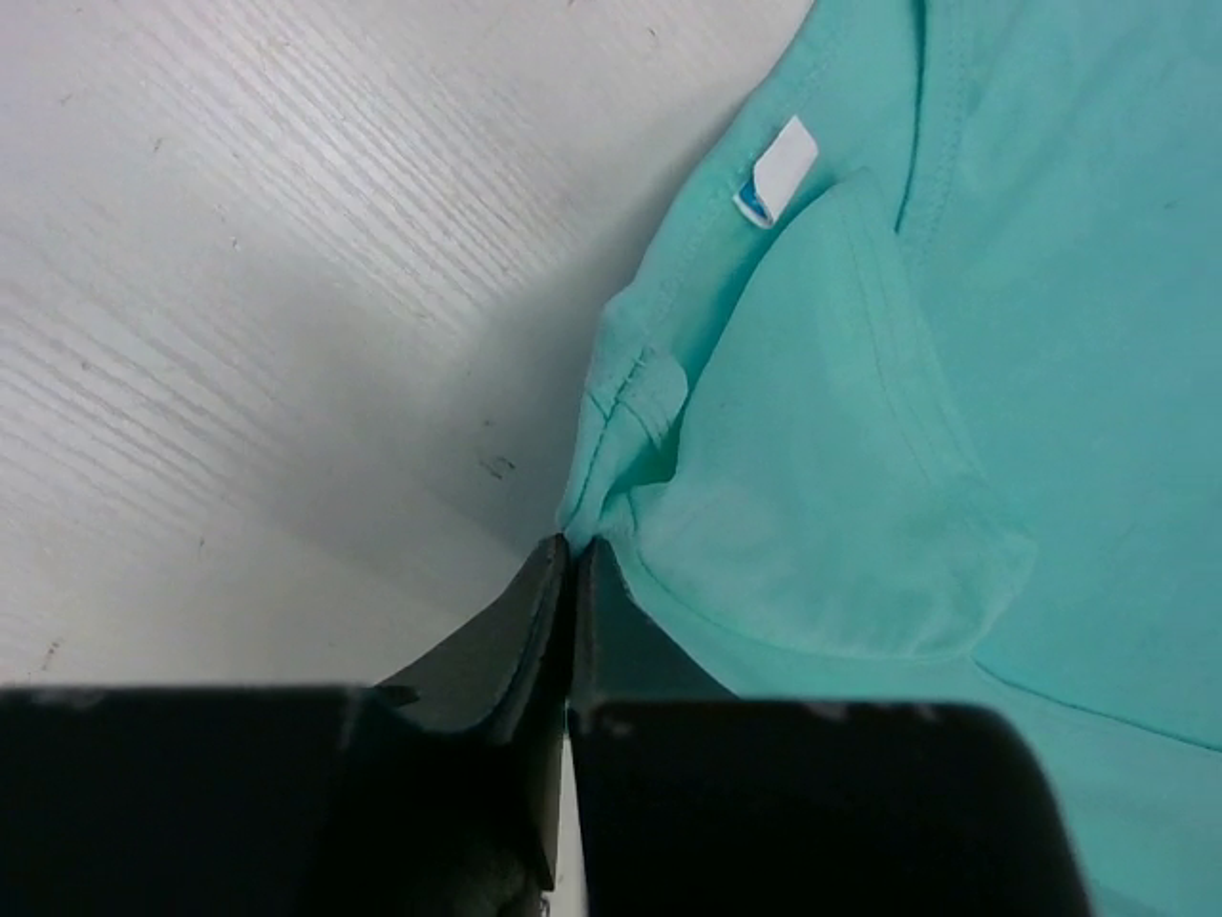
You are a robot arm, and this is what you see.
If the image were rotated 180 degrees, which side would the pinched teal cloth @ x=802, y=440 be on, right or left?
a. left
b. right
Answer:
a. left
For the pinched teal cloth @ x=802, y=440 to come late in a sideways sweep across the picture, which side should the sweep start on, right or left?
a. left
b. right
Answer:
a. left
